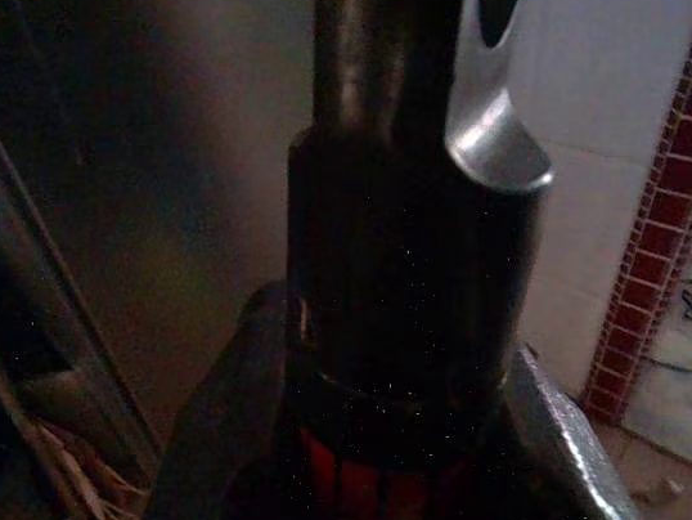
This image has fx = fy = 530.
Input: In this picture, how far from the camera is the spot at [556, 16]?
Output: approximately 674 millimetres
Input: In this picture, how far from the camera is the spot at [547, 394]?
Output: approximately 63 millimetres
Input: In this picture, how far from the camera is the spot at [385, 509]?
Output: approximately 61 millimetres
